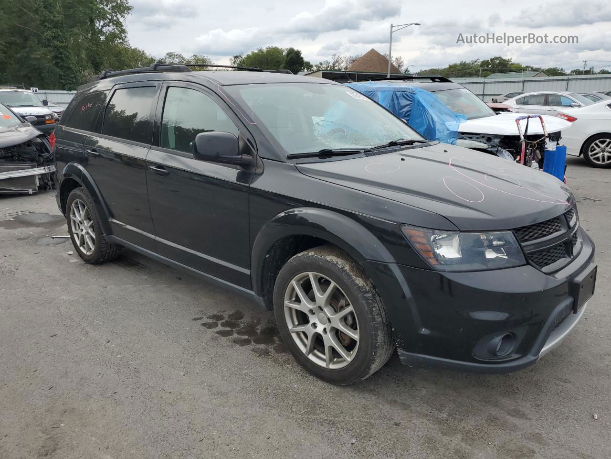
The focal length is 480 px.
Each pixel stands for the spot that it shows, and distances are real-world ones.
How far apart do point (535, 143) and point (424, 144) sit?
3736 millimetres

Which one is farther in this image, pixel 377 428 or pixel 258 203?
pixel 258 203

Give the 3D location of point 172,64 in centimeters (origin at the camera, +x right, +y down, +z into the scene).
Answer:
(-113, -140, 409)

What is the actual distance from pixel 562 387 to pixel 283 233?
1.86 metres

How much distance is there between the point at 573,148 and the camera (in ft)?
35.0

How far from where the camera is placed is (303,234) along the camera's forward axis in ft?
8.99

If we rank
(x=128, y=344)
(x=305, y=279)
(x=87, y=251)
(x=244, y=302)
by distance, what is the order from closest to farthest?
(x=305, y=279), (x=128, y=344), (x=244, y=302), (x=87, y=251)

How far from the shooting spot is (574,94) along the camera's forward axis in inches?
614

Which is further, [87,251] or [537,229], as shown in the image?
[87,251]

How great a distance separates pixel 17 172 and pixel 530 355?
854cm

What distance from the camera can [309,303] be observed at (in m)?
2.83

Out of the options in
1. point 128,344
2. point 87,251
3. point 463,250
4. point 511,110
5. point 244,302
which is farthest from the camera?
point 511,110

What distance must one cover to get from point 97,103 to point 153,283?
1784mm

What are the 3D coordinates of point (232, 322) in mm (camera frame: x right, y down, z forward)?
(-562, 720, 3699)

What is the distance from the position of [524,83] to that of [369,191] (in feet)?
100

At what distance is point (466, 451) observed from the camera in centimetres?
231

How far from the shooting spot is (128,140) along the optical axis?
4020mm

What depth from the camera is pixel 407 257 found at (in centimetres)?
235

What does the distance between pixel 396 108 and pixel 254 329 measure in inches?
207

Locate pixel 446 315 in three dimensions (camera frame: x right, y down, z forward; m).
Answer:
(0.68, 0.42, 2.32)

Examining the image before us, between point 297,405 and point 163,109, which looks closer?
point 297,405

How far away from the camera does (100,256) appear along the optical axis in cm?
476

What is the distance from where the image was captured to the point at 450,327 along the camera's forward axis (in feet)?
7.67
